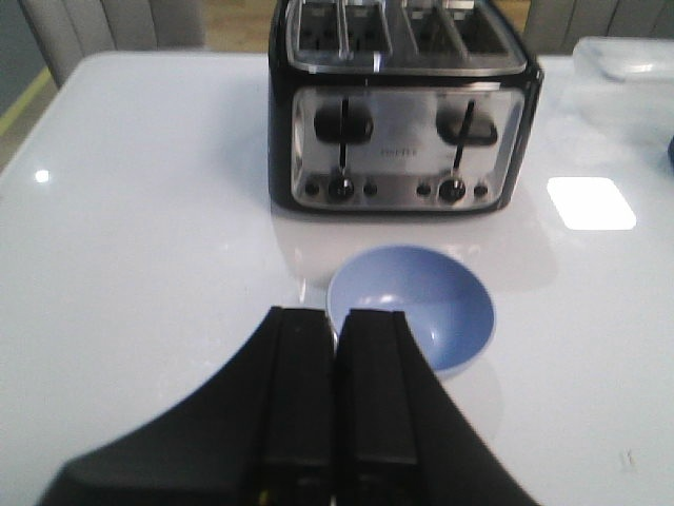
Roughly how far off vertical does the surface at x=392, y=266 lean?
About 25 deg.
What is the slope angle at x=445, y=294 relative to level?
About 58 deg.
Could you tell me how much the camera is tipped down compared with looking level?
About 46 deg.
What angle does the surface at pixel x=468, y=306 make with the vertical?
About 28 deg.
